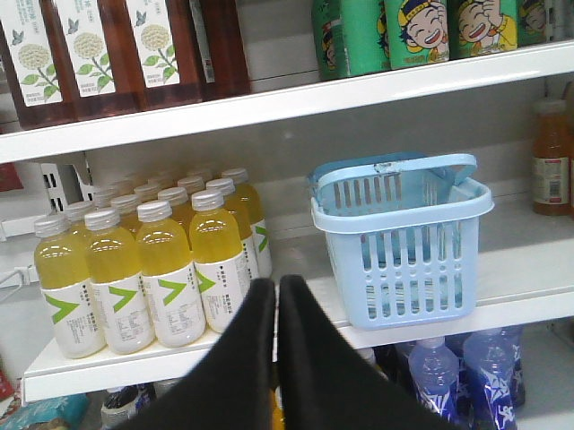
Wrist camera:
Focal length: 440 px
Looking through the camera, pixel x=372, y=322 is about 52.2 cm away.
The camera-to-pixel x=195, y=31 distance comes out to 65.7 cm.
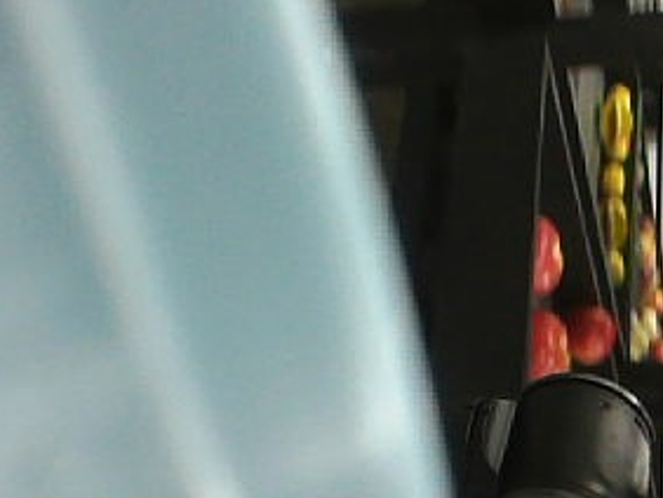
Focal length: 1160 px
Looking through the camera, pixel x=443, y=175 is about 149.1 cm away.
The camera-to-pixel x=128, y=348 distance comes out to 7.0 cm.
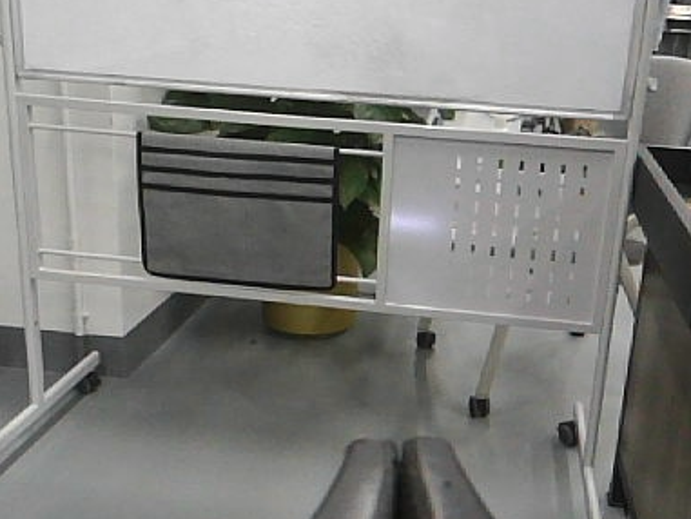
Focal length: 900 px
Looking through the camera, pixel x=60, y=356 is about 238.7 cm away.
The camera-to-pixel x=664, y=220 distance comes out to 131.9 cm.
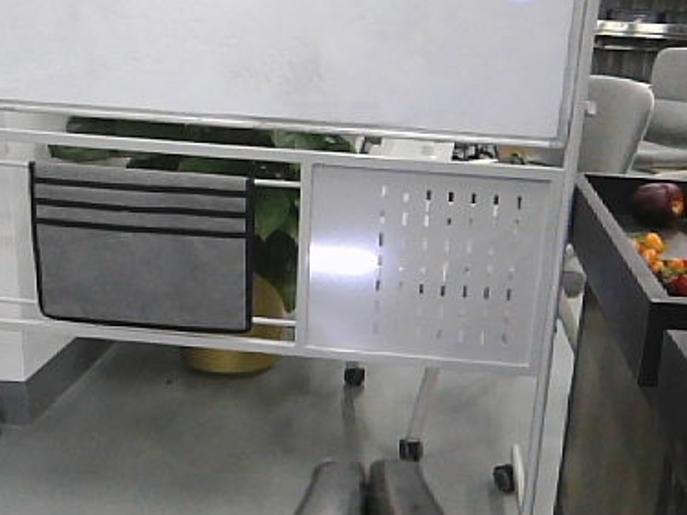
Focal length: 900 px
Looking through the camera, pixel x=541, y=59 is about 149.6 cm away.
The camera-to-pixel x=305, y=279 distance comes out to 165.5 cm.
